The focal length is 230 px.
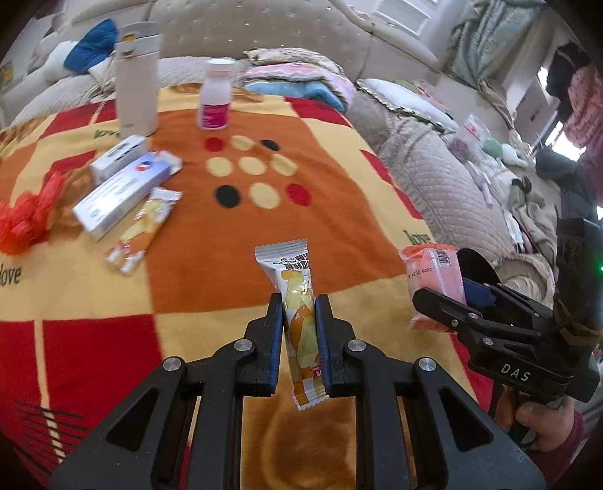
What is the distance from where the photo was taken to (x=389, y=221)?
282 mm

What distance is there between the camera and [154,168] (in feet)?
0.647

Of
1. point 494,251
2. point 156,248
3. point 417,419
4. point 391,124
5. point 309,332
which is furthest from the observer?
point 391,124

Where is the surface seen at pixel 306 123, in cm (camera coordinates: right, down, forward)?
(0.9, -22.3, 38.5)

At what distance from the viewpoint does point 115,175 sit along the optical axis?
0.177m

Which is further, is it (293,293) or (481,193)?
(481,193)

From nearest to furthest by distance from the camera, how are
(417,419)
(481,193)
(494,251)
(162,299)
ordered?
1. (417,419)
2. (162,299)
3. (494,251)
4. (481,193)

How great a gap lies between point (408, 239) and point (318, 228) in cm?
12.5

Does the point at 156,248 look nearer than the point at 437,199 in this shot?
Yes

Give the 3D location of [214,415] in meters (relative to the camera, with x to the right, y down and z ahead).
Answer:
(-0.022, 0.044, 0.044)

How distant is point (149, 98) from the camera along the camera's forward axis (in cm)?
21.6

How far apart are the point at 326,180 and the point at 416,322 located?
19.8 cm

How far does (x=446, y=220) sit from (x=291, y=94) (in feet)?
2.616

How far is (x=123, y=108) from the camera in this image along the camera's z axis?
0.659 feet

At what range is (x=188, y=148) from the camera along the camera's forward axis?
25.6cm

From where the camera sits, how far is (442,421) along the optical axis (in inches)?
1.57

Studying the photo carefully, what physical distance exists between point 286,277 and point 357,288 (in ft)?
0.371

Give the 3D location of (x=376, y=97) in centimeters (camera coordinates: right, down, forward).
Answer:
(48.2, -95.0, 122.3)

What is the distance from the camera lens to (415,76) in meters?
1.350

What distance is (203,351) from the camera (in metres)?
0.143

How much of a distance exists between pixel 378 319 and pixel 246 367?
15.6cm

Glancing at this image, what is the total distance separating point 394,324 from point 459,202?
80.4cm

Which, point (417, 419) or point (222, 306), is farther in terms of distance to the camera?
point (222, 306)
